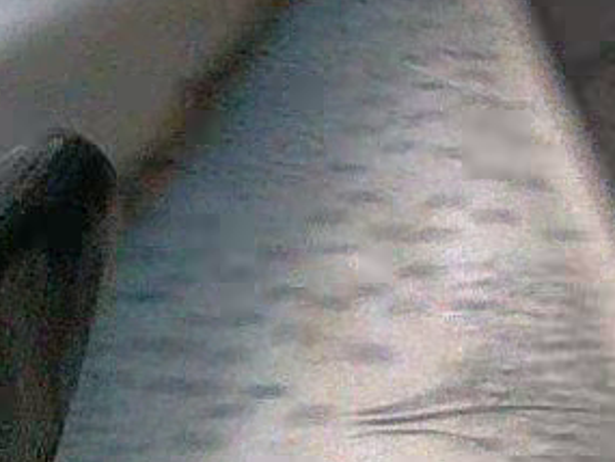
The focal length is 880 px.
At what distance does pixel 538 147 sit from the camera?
12.52 inches

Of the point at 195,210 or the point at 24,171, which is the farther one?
the point at 195,210

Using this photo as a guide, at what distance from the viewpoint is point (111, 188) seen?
10.1cm

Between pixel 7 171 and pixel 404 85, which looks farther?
pixel 404 85

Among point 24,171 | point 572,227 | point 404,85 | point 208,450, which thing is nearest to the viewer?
point 24,171

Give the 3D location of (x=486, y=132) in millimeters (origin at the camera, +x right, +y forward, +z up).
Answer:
(66, 324, 36)

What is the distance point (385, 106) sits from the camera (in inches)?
13.19

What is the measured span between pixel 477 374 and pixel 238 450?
73mm

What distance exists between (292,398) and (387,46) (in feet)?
0.519

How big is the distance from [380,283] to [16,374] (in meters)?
0.215

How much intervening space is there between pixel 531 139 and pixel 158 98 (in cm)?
13.9

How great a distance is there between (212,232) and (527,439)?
12.1cm

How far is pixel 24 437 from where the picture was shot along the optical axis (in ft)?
0.262

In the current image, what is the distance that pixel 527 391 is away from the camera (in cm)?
26.0

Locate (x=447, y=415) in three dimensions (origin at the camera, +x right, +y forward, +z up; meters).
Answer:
(0.040, 0.258, -0.052)

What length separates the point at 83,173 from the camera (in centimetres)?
9.3

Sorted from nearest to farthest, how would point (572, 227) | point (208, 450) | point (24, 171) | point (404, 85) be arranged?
point (24, 171) → point (208, 450) → point (572, 227) → point (404, 85)

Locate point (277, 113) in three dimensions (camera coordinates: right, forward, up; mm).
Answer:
(-12, 335, 45)

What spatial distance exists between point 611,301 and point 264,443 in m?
0.115

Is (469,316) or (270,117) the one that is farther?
(270,117)

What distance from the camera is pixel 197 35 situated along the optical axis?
27.5 cm

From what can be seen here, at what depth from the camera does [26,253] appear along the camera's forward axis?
0.077 m

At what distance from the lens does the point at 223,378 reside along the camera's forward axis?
269 mm
